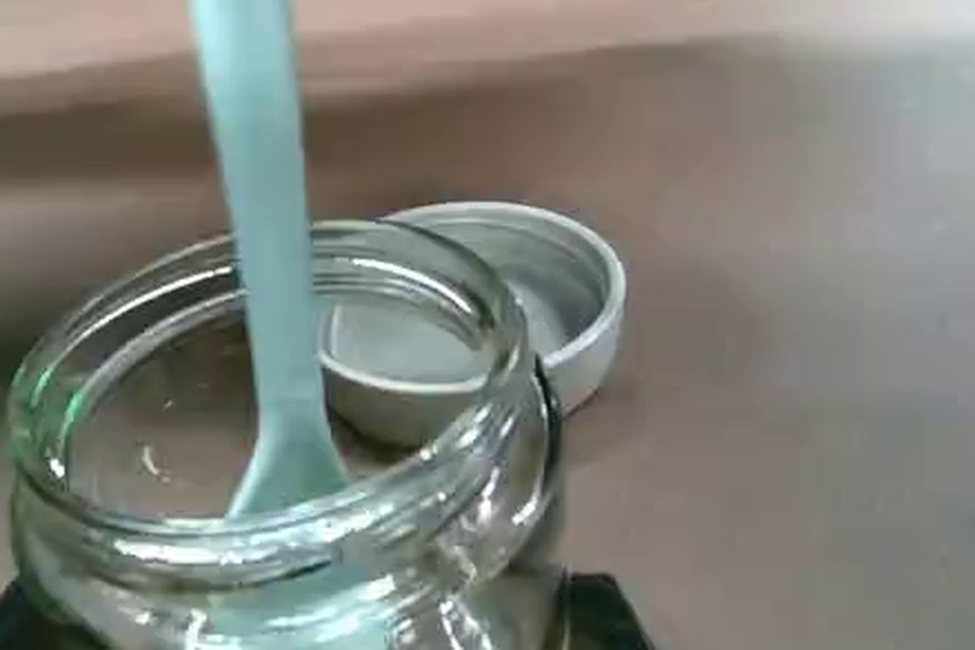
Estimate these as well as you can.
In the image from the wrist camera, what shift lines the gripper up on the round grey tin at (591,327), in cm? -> 5.9 cm to the right, 4.0 cm up
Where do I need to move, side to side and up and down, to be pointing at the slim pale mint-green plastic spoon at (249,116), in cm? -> 0.6 cm to the left, 8.0 cm up
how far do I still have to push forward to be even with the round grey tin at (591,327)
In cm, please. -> 4.5 cm
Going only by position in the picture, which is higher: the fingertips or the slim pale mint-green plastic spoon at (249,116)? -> the slim pale mint-green plastic spoon at (249,116)
